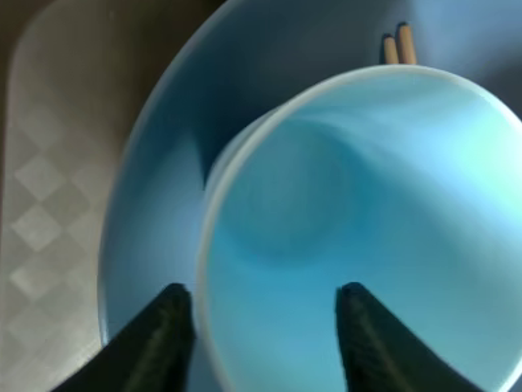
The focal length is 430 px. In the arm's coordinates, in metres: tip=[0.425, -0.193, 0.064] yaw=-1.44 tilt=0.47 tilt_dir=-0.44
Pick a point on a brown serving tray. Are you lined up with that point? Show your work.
Brown serving tray: pixel (7, 126)
Going straight down, the gripper lands at: (217, 245)
Gap right in the image ≈ -0.067 m
Gap up in the image ≈ 0.039 m
Image right, in the arm's axes = (cos(yaw), sin(yaw)) = (cos(-1.44), sin(-1.44)) = (0.130, -0.991)
Image up, in the arm's axes = (-sin(yaw), cos(yaw)) = (0.991, 0.130)
Move = gap right × image right + gap up × image up = -0.067 × (0.130, -0.991) + 0.039 × (0.991, 0.130) = (0.030, 0.071) m
Goal = tip + move = (0.425, -0.193) + (0.030, 0.071) = (0.455, -0.122) m
Length of the move = √(0.030² + 0.071²) = 0.077 m
Lined up (within 0.02 m)? 0.077 ≥ 0.02, so no
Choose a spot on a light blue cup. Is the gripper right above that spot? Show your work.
Light blue cup: pixel (390, 220)
Going straight down, the gripper lands at: (217, 245)
Gap right in the image ≈ 0.050 m
Gap up in the image ≈ 0.011 m
Image right, in the arm's axes = (cos(yaw), sin(yaw)) = (cos(-1.44), sin(-1.44)) = (0.130, -0.991)
Image up, in the arm's axes = (-sin(yaw), cos(yaw)) = (0.991, 0.130)
Move = gap right × image right + gap up × image up = 0.050 × (0.130, -0.991) + 0.011 × (0.991, 0.130) = (0.017, -0.048) m
Goal = tip + move = (0.425, -0.193) + (0.017, -0.048) = (0.442, -0.241) m
Length of the move = √(0.017² + (-0.048)²) = 0.051 m
Lined up (within 0.02 m)? 0.051 ≥ 0.02, so no
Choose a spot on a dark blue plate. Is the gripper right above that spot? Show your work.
Dark blue plate: pixel (229, 101)
Going straight down, the gripper lands at: (217, 245)
Gap right in the image ≈ 0.001 m
Gap up in the image ≈ 0.047 m
Image right, in the arm's axes = (cos(yaw), sin(yaw)) = (cos(-1.44), sin(-1.44)) = (0.130, -0.991)
Image up, in the arm's axes = (-sin(yaw), cos(yaw)) = (0.991, 0.130)
Move = gap right × image right + gap up × image up = 0.001 × (0.130, -0.991) + 0.047 × (0.991, 0.130) = (0.047, 0.005) m
Goal = tip + move = (0.425, -0.193) + (0.047, 0.005) = (0.472, -0.188) m
Length of the move = √(0.047² + 0.005²) = 0.047 m
Lined up (within 0.02 m)? 0.047 ≥ 0.02, so no
